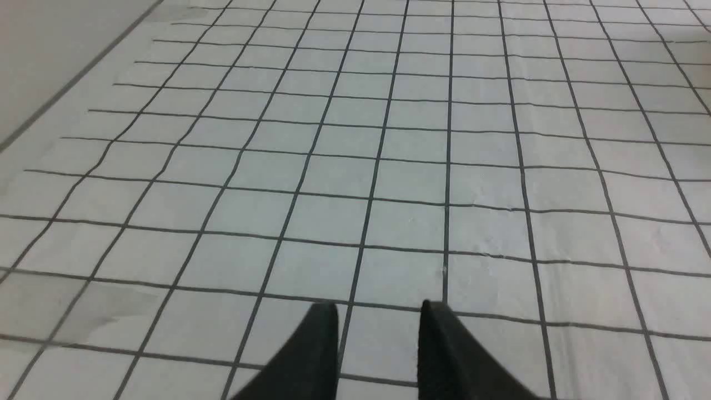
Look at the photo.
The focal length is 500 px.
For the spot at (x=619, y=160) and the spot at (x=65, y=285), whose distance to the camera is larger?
The spot at (x=619, y=160)
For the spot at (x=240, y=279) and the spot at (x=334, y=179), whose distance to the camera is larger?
The spot at (x=334, y=179)
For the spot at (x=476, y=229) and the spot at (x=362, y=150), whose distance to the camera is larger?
The spot at (x=362, y=150)
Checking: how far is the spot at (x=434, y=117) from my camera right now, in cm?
Approximately 37.5 cm
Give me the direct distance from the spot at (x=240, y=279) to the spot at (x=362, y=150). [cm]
Approximately 12.9 cm
